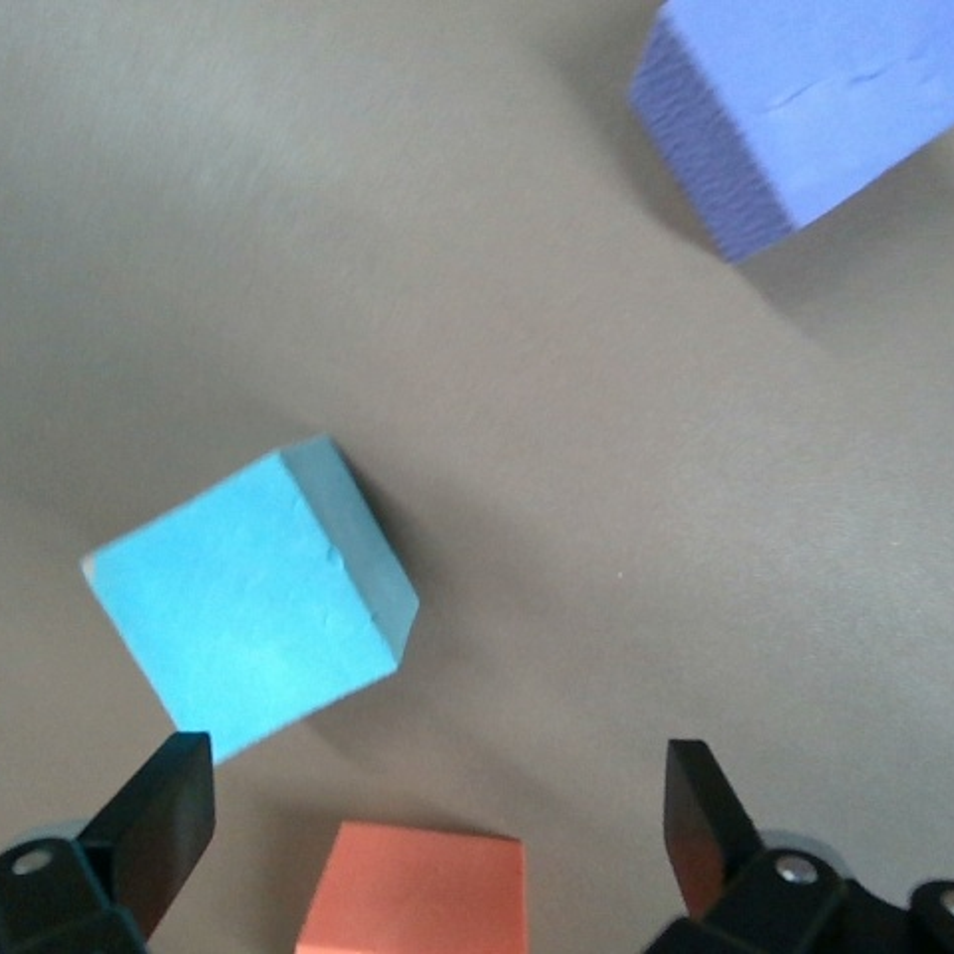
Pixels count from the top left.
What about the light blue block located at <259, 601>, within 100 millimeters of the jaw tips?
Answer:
Yes
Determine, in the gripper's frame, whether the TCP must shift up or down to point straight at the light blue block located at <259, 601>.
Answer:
up
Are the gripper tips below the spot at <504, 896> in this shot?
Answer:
No
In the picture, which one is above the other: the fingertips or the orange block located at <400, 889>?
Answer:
The fingertips
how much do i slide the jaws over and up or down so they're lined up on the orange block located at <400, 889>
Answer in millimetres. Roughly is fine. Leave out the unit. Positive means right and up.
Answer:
[-16, -64]
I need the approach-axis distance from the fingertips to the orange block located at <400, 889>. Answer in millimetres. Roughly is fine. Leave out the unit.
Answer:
60
